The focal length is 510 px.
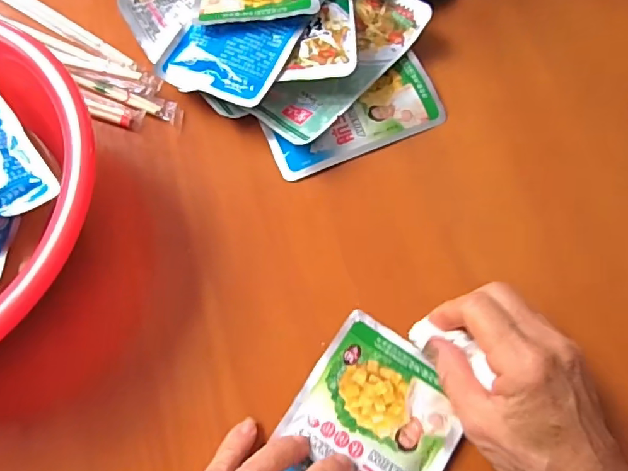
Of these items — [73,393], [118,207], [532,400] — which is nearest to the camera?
[532,400]

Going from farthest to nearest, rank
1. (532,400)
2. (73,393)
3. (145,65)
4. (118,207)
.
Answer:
(145,65), (118,207), (73,393), (532,400)

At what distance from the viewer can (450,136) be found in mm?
368

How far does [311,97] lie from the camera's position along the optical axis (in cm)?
35.5

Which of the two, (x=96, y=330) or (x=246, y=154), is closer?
(x=96, y=330)

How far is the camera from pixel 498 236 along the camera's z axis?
1.138ft

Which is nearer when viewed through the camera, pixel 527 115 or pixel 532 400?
pixel 532 400

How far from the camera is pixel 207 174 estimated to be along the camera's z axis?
347 millimetres

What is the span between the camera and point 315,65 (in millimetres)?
341

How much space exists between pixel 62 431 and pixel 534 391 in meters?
0.256

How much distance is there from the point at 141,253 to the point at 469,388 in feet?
0.697

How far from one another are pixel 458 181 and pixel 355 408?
6.69 inches

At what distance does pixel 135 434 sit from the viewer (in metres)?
0.291

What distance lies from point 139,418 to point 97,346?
0.052 m

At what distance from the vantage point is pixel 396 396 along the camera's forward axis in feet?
0.985

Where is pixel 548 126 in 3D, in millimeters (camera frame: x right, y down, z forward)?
(170, -79, 375)

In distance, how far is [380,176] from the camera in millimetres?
352

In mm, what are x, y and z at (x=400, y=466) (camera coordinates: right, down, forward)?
(47, 128, 283)

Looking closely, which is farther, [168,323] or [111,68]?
[111,68]

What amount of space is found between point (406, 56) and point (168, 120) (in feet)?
0.593

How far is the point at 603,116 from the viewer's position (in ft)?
1.242

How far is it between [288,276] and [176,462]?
0.412 ft

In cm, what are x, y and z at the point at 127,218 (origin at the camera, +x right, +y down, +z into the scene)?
(-12.4, -1.1, 33.1)
